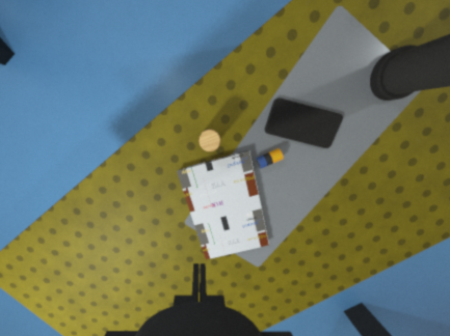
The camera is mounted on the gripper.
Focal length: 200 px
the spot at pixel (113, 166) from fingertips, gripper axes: left: 7.7 inches, up: 1.5 inches, forward: 11.9 inches
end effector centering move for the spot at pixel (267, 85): right: 5.3 inches, up: 8.0 inches
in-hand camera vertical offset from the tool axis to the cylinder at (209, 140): up: 3.9 inches
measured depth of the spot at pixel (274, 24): 14.1 inches
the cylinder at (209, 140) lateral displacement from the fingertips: right: 0.7 inches
